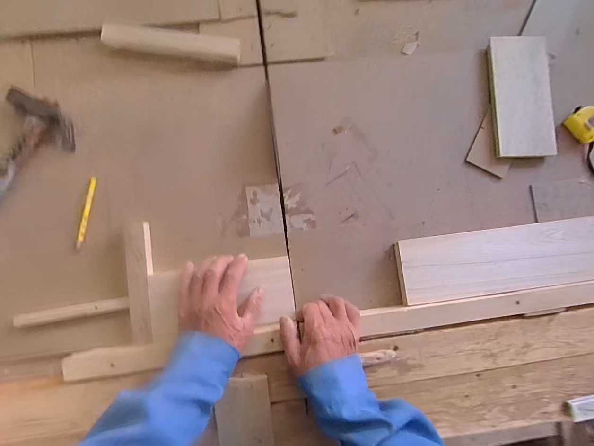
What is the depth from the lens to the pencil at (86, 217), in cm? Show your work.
Edge pixels: (94, 176), (77, 249)
Physical size parallel to the image plane ~ 11.9 cm
Apparent size = sqrt((94 - 77)**2 + (249 - 176)**2) = 75 px
Focal length ~ 300 px
Depth = focal length * physical size / apparent size = 300 * 11.9 / 75 = 47.6 cm
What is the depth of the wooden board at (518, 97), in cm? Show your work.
Edge pixels: (515, 36), (526, 157)
Physical size parallel to the image plane ~ 19.9 cm
Apparent size = sqrt((526 - 515)**2 + (157 - 36)**2) = 121 px
Depth = focal length * physical size / apparent size = 300 * 19.9 / 121 = 49.3 cm
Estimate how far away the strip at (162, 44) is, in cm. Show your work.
Edge pixels: (100, 33), (241, 52)
Physical size parallel to the image plane ~ 23.5 cm
Apparent size = sqrt((241 - 100)**2 + (52 - 33)**2) = 142 px
Depth = focal length * physical size / apparent size = 300 * 23.5 / 142 = 49.6 cm
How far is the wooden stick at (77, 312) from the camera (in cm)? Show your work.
Edge pixels: (13, 322), (128, 302)
Physical size parallel to the image plane ~ 17.9 cm
Apparent size = sqrt((128 - 13)**2 + (322 - 302)**2) = 117 px
Depth = focal length * physical size / apparent size = 300 * 17.9 / 117 = 45.9 cm
